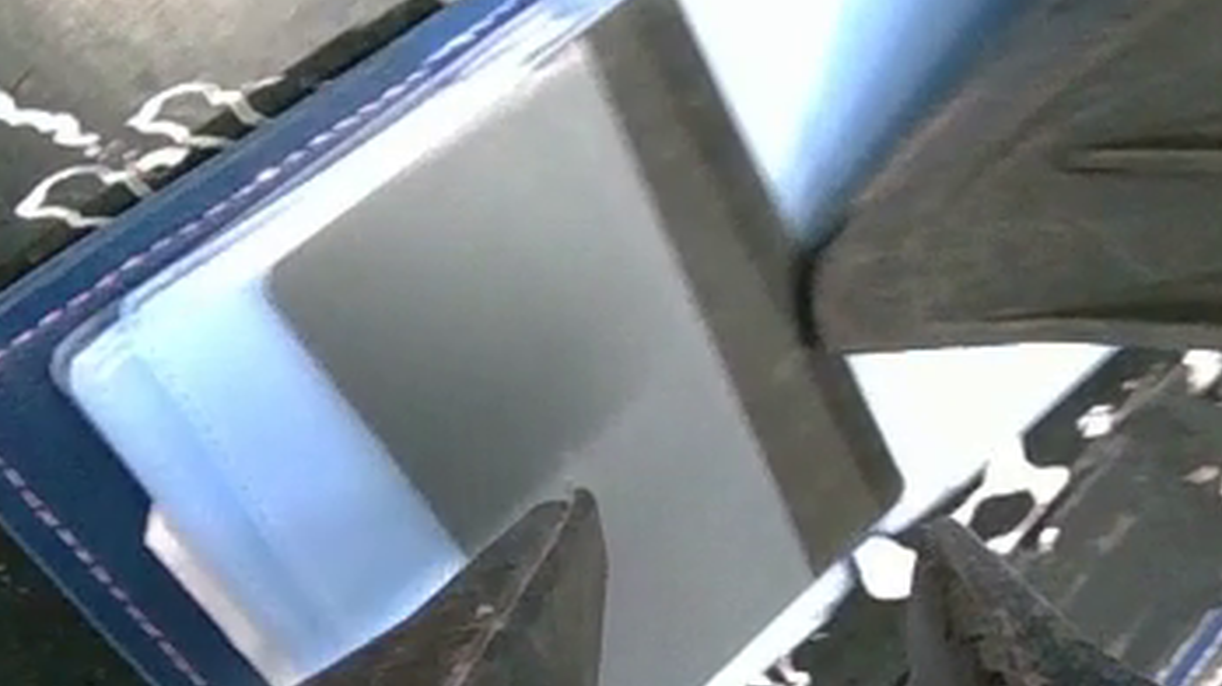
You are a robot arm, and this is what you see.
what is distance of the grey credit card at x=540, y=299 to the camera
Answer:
16.6 cm
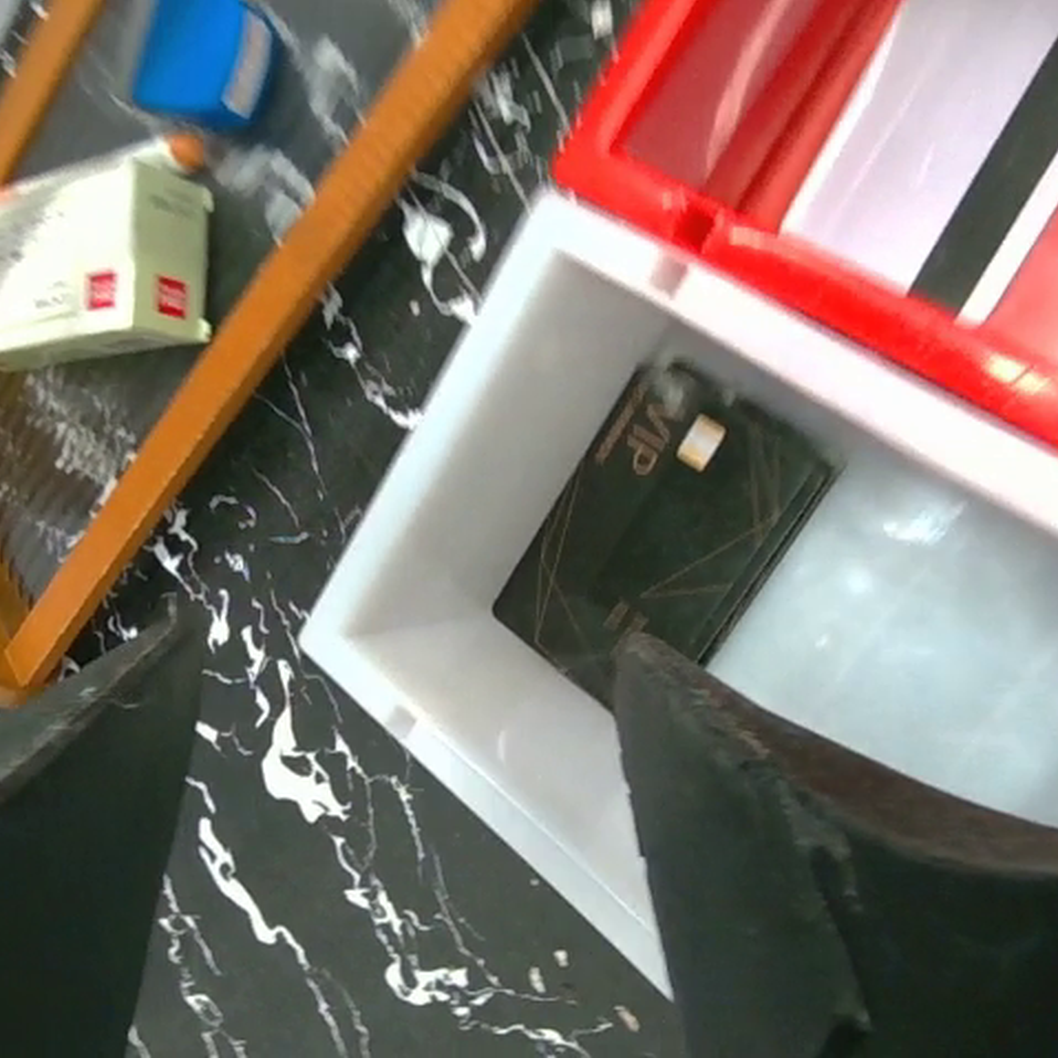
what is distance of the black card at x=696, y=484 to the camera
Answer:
25.4 cm
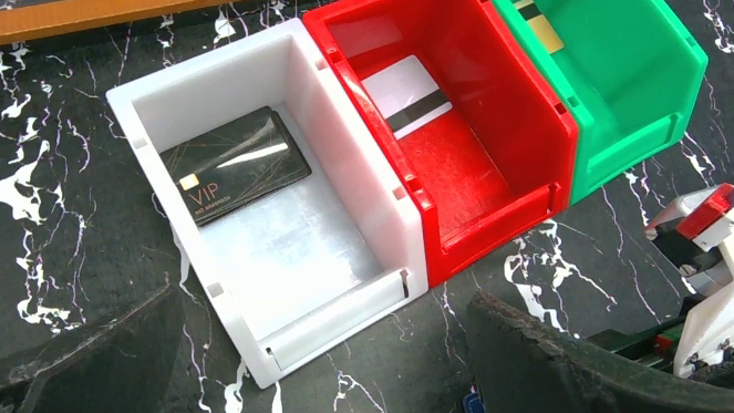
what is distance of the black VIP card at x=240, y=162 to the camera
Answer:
32.9 cm
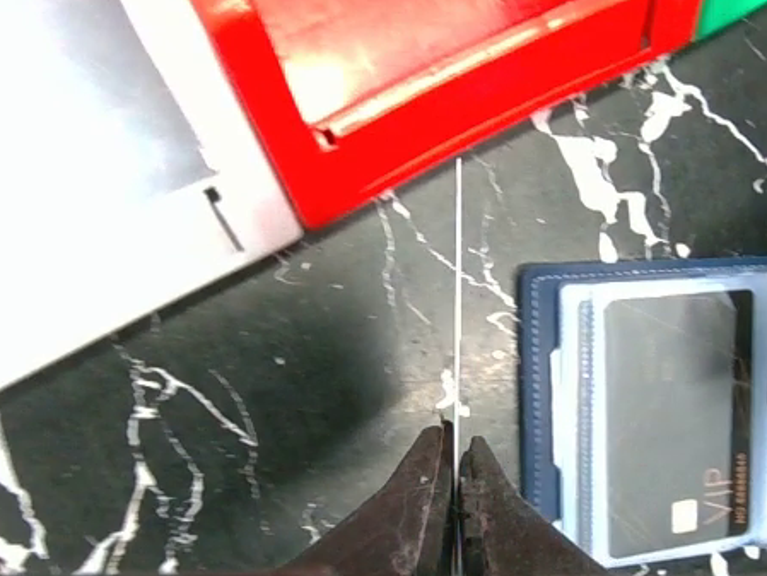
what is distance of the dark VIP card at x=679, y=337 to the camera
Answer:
23.6 cm
